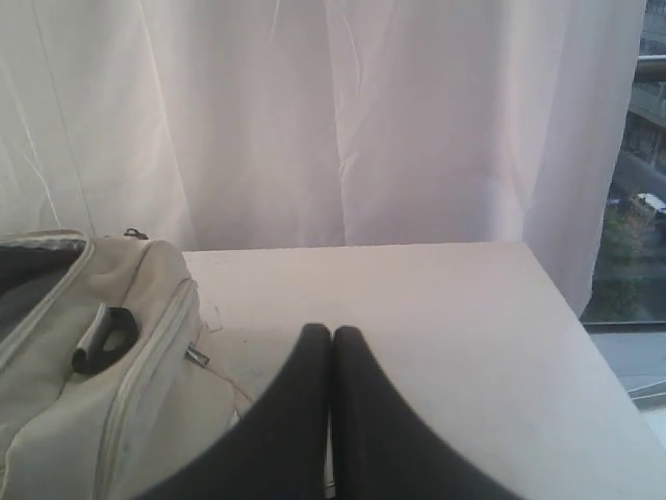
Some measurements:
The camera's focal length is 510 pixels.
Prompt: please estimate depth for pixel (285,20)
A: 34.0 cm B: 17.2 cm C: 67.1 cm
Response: C

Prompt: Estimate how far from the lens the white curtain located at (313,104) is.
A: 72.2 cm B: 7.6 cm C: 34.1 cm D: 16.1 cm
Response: A

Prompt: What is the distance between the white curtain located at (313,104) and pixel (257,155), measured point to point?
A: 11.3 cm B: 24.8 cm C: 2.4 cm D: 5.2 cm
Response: A

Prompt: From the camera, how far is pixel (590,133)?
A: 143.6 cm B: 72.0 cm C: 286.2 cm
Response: B

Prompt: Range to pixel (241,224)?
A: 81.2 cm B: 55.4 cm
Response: A

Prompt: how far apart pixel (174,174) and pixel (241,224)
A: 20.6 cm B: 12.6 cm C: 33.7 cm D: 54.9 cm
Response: B

